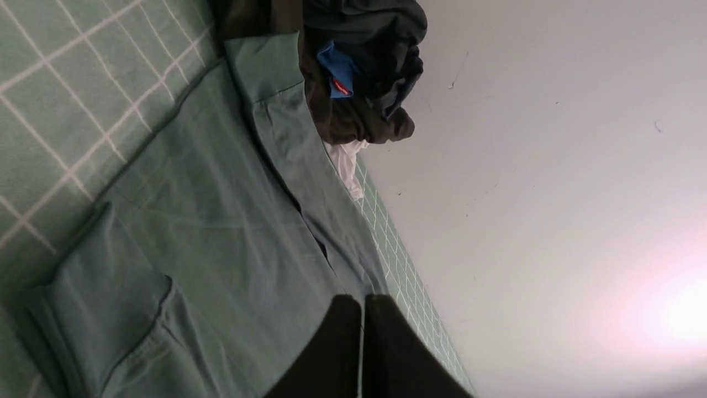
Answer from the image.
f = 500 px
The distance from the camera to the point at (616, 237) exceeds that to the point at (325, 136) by 21.8 cm.
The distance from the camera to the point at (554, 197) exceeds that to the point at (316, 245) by 31.7 cm.
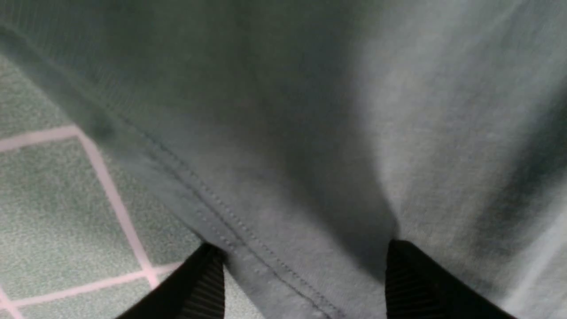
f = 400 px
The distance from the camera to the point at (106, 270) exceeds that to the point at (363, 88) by 2.4 cm.
